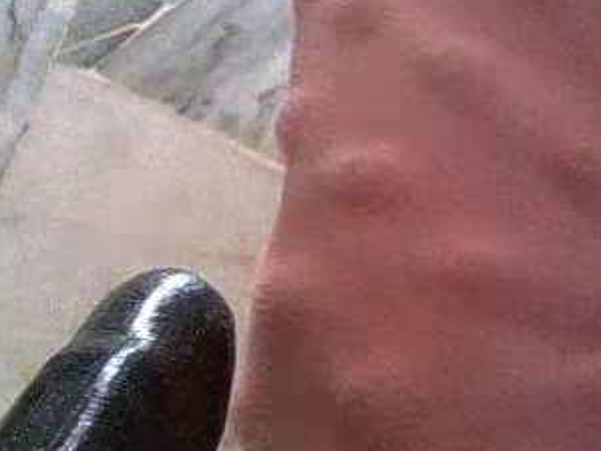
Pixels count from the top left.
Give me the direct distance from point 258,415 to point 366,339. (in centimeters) Point 366,339 lies at a distance from point 258,415 of about 1.9 cm.
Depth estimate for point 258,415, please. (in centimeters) In camera coordinates, point 258,415 has a depth of 10.3 cm.
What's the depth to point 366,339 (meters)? From where the picture was taken, point 366,339 is about 0.094 m away.
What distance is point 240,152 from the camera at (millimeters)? From the lens, point 240,152 is about 602 mm away.
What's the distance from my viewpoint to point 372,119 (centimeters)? The camera sees point 372,119 at a depth of 10.5 cm.
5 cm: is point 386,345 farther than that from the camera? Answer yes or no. Yes
